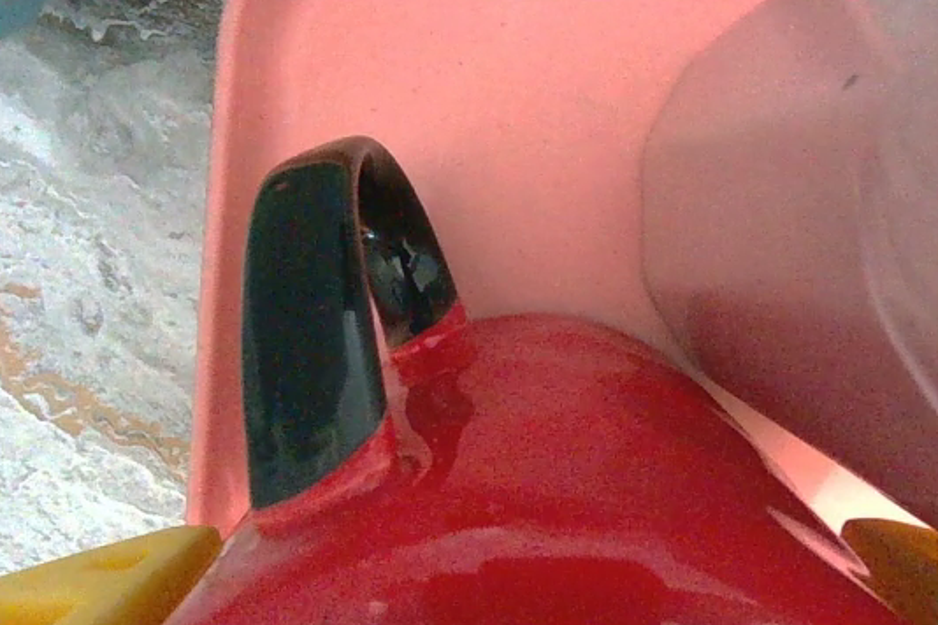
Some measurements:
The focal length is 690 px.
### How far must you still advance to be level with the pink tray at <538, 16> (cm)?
6.3 cm

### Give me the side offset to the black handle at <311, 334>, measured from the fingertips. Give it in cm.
left by 2.1 cm

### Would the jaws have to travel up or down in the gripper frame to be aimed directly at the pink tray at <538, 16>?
up

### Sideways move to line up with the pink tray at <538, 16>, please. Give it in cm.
right by 0.2 cm

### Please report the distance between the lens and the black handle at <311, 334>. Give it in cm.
6.4 cm

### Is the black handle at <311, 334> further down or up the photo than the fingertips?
up

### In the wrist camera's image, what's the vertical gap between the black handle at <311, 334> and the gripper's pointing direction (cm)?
up by 4.1 cm

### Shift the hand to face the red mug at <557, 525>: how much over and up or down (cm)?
right by 0.1 cm, up by 3.6 cm

